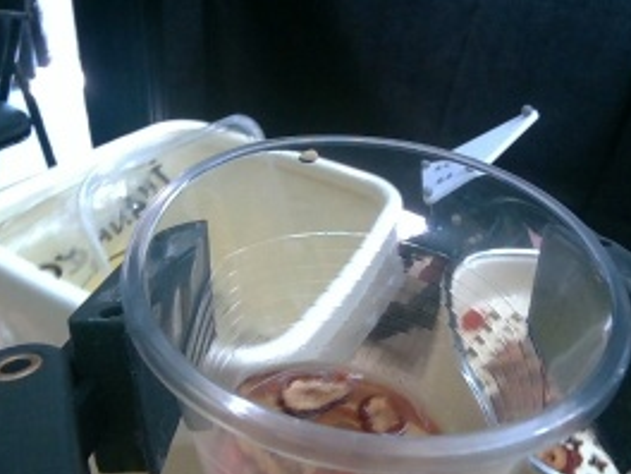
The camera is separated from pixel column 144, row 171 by 1.0 feet.
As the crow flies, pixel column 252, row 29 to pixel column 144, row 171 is 3.9 feet.
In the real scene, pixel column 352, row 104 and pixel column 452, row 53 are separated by 0.9 feet, point to point.
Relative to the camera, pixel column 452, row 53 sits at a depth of 3.8 feet.
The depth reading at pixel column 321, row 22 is 4.2 feet.
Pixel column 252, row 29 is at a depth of 4.6 feet.
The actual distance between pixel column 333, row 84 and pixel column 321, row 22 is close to 0.5 feet.
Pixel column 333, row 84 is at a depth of 4.4 feet.
